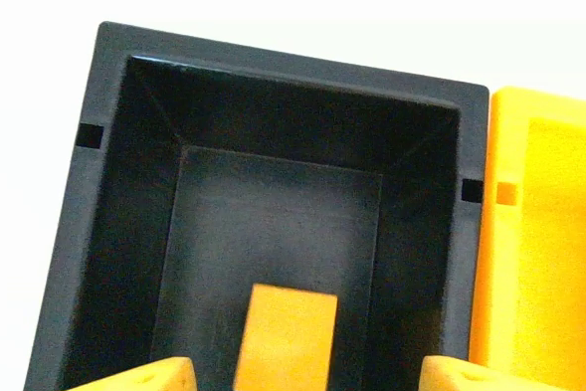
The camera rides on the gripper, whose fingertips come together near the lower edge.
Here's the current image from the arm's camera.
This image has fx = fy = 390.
**Question:** how far left or right do the fingers have to go to be in line with the black container near (x=111, y=240)
Round it. Reply in plain English.
**Answer:** Relative to the jaws, the side-to-side position of the black container near (x=111, y=240) is 6 cm left.

**Question:** Give the distance from the end effector fingertips to the yellow lego near (x=287, y=353). Round it. Reply in plain English.
**Answer:** The distance separating the yellow lego near (x=287, y=353) from the fingertips is 6 cm.

**Question:** How far ahead along the tool axis is the black container near (x=111, y=240) from the TCP? Round it. Reply in plain English.
**Answer:** For the fingertips to be even with the black container near (x=111, y=240), the arm must advance 4 cm.

**Question:** camera view, up or down, to get the fingers pointed at the black container near (x=111, y=240)
Reply in plain English.
**Answer:** In the gripper's camera frame, the direction toward the black container near (x=111, y=240) is up.

